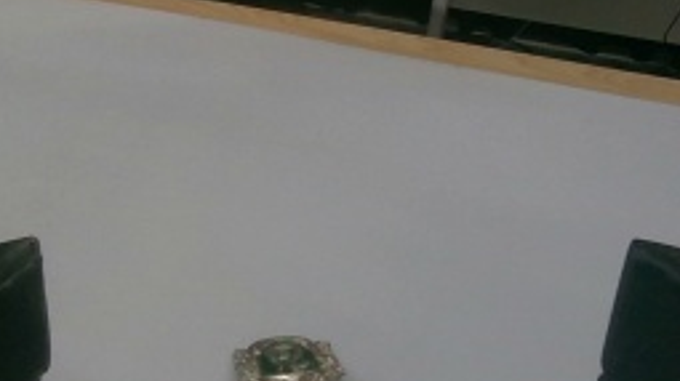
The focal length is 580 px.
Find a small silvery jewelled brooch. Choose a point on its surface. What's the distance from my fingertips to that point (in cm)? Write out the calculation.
Where the fingertips would meet: at (311, 262), depth ~ 11.2 cm
Small silvery jewelled brooch: at (289, 371), depth ~ 18.0 cm
Forward = object depth - fingertip depth = 18.0 - 11.2 = 6.8 cm
Right of the fingertips ~ -0.1 cm
Down from the fingertips ~ 3.8 cm
Total distance = sqrt(forward**2 + right**2 + down**2) = sqrt(6.8**2 + (-0.1)**2 + 3.8**2) = 7.8 cm
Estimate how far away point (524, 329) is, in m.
0.213
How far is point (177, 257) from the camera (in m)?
0.241
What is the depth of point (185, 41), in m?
0.423
